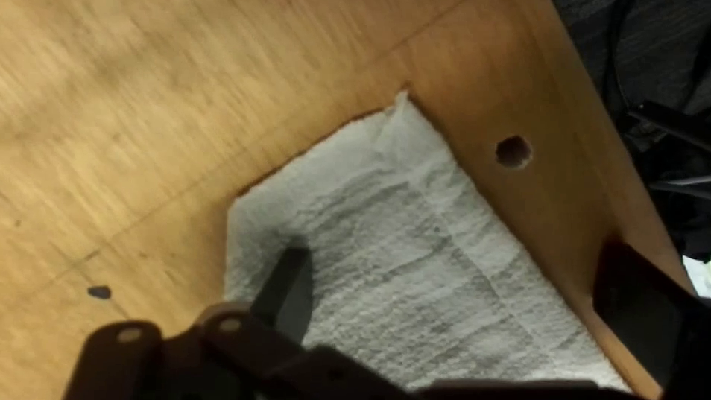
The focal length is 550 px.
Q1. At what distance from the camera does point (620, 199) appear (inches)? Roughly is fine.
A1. 6 in

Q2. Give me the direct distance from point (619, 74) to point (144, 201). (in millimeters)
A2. 998 mm

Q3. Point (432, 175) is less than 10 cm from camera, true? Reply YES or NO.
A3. NO

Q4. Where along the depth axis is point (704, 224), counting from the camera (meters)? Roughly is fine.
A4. 0.94 m

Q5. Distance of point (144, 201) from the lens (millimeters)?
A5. 147 mm

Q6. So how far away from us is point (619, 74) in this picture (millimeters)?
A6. 968 mm

